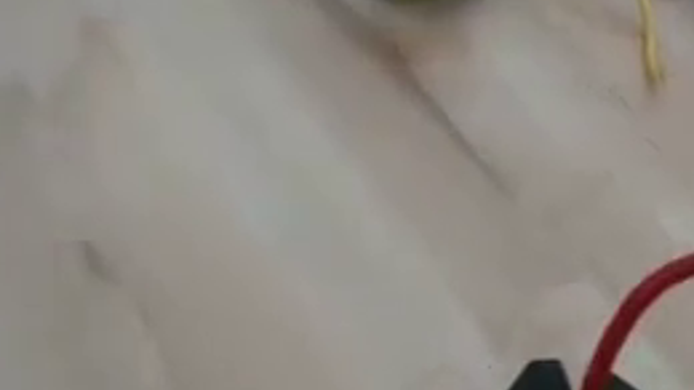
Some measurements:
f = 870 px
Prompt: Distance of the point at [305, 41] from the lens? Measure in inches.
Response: 14.9

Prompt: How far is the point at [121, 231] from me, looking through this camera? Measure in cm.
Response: 29.2

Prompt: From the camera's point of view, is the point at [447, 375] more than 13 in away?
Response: No.

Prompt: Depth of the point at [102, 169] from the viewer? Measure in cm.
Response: 31.3

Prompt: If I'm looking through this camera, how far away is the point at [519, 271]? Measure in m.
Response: 0.284

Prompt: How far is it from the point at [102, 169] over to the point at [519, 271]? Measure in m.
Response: 0.146

